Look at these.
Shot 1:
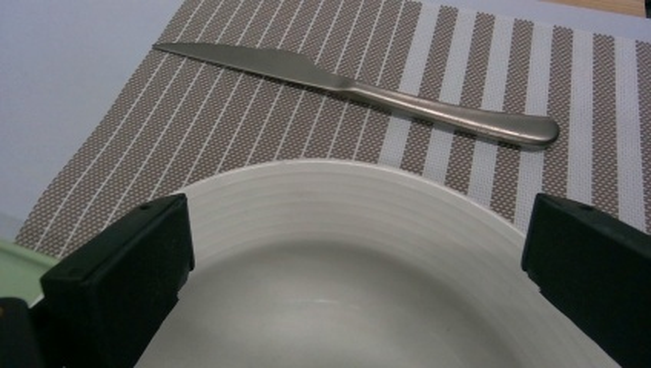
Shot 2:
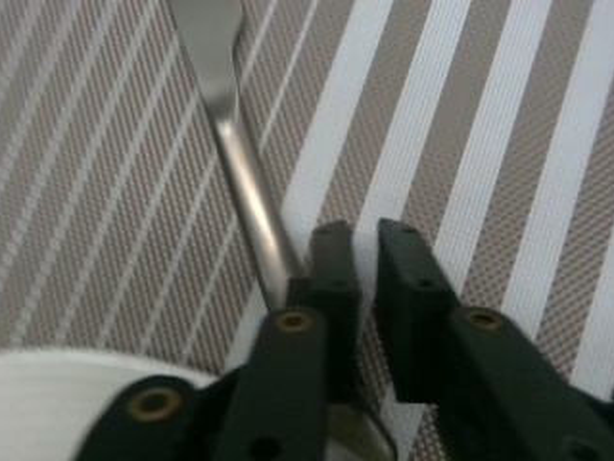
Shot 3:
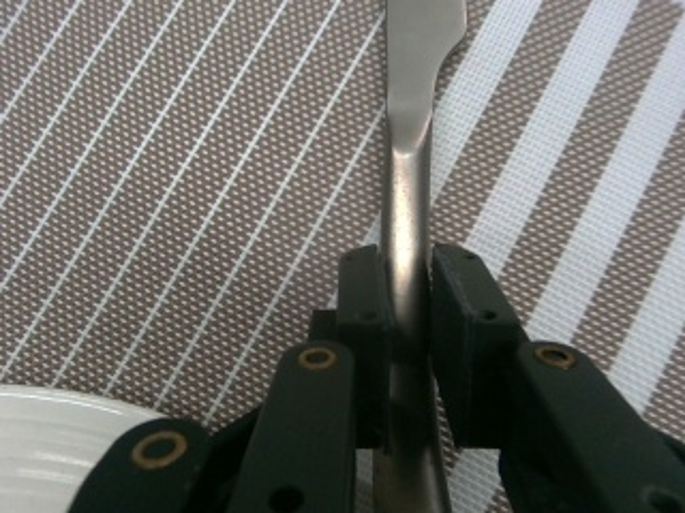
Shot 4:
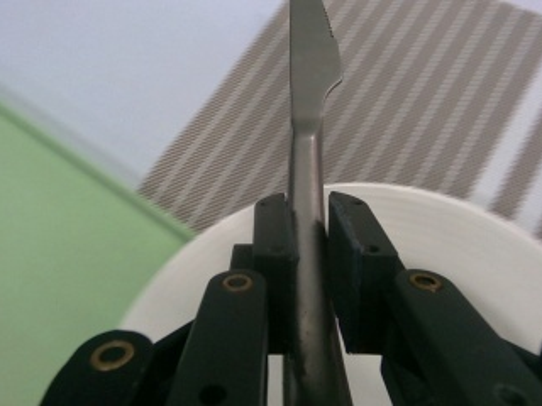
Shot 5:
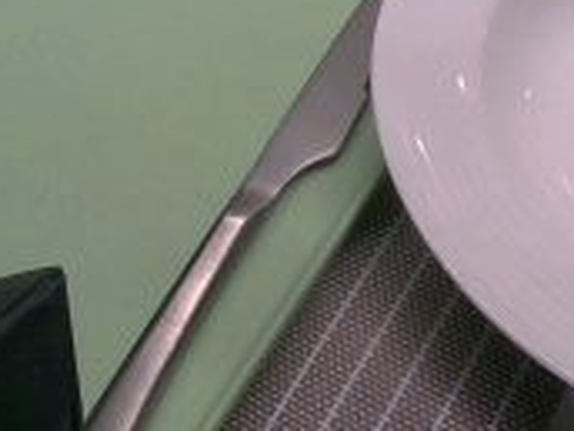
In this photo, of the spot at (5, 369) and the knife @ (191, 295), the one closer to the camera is the spot at (5, 369).
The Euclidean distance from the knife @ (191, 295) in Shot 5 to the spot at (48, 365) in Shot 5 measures 121 mm.
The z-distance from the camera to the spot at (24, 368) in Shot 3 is 118 mm.
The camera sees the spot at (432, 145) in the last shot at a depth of 188 mm.
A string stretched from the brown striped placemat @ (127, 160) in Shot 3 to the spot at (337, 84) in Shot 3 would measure 58 mm.
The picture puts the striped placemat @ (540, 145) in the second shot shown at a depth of 120 mm.
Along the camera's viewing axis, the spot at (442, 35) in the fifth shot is 206 mm out.
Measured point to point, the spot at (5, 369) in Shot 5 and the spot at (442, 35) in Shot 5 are 163 mm apart.
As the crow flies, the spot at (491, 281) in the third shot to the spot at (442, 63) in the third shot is 56 mm.
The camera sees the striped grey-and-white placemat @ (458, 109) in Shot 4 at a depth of 197 mm.
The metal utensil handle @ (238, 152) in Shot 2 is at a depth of 126 mm.
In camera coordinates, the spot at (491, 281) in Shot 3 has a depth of 81 mm.
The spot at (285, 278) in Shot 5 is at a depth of 207 mm.
